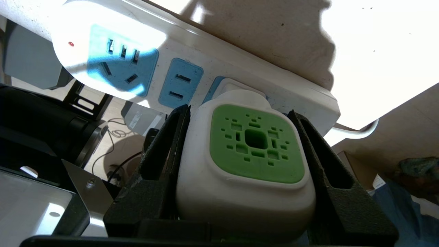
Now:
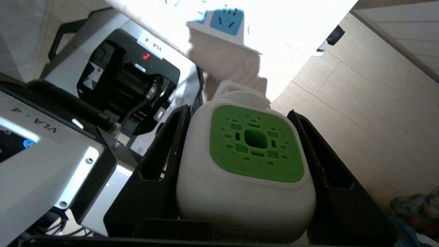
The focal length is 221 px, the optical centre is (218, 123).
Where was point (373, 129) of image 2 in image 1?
hidden
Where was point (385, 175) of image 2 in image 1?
[402, 138]
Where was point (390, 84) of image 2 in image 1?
out of view
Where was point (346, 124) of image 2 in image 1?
hidden
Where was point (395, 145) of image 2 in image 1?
[424, 109]
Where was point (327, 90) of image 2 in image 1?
hidden
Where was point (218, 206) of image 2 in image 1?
moved
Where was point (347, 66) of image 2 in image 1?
hidden
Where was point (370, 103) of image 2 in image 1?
hidden
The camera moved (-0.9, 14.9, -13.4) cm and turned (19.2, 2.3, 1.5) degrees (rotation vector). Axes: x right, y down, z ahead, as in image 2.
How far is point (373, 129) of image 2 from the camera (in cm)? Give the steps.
Same point in image 1: hidden, so can't triangulate
Depth ~ 118.8 cm
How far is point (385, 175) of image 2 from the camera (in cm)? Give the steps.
Same point in image 1: (402, 138)
Lens distortion: small
Without the rotation = (402, 138) rotated by (-19.2, -2.3, -1.5) degrees = (402, 210)
Shift in y = 210 - 175 = 35 px
Pixels from centre = 210 - 123 = 87 px
Depth = (focal length * move down - pixels from centre * move ahead) / shift = (221 * 14.9 - 87 * (-13.4)) / 35 = (3292.9 - (-1165.8)) / 35 = 4458.7 / 35 = 127.4 cm
